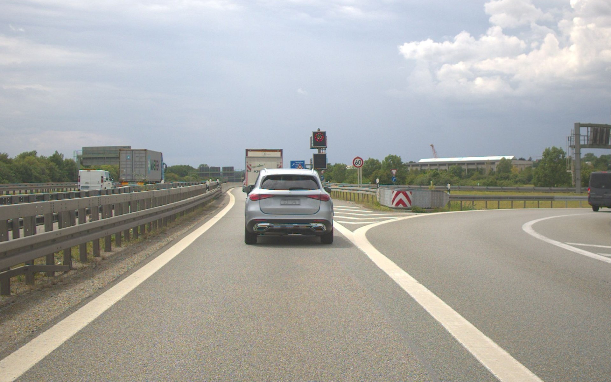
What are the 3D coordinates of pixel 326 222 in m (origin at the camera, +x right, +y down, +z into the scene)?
(0.44, 0.70, 21.48)

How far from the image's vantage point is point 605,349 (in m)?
9.51

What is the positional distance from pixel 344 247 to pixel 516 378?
13921mm

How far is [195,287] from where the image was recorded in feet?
47.3

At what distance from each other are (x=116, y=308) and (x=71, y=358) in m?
3.33

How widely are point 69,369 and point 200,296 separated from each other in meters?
5.01

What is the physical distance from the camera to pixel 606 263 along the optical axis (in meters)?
18.8

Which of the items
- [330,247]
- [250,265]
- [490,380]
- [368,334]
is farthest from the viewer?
[330,247]

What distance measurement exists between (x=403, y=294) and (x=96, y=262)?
7403 millimetres

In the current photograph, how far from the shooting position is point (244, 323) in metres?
11.0

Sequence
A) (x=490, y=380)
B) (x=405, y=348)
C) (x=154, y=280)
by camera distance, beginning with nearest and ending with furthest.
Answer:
(x=490, y=380) → (x=405, y=348) → (x=154, y=280)

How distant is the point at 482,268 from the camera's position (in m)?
17.6

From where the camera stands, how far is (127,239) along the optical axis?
23570 mm

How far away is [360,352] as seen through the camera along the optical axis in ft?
30.3

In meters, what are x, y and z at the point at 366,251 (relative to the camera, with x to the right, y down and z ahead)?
(1.21, 1.24, 21.05)

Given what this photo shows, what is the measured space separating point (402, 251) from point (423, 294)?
7.24 metres

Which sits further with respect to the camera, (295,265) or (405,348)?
(295,265)

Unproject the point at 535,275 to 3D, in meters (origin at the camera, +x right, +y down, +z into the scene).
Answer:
(3.43, 1.30, 16.14)

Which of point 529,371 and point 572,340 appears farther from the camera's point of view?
point 572,340

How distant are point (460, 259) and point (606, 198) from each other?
4573 centimetres

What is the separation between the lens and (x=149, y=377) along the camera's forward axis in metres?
8.20

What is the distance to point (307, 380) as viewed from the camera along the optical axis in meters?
7.95

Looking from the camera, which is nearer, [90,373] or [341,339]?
[90,373]
